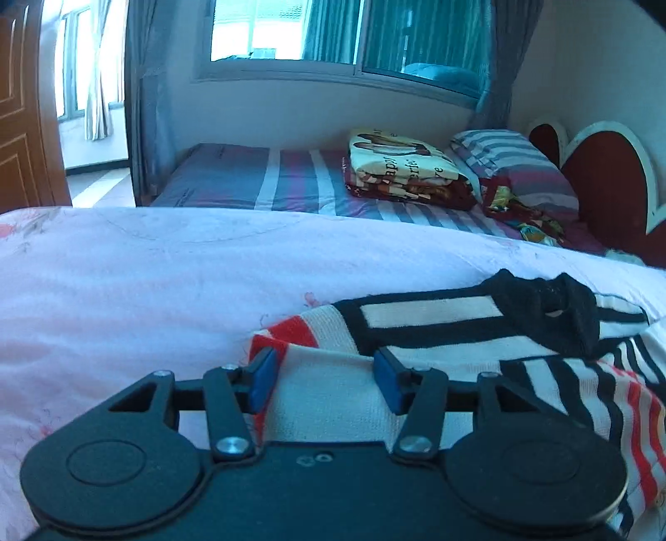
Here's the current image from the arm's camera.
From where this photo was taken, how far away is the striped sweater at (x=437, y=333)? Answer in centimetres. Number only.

18.2

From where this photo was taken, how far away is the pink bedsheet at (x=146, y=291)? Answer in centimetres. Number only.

18.2

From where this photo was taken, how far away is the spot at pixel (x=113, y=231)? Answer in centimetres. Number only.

23.6

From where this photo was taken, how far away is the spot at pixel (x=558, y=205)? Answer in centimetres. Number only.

103.4

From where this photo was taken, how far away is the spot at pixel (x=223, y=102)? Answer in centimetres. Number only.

131.6

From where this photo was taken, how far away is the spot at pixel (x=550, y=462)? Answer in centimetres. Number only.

4.5

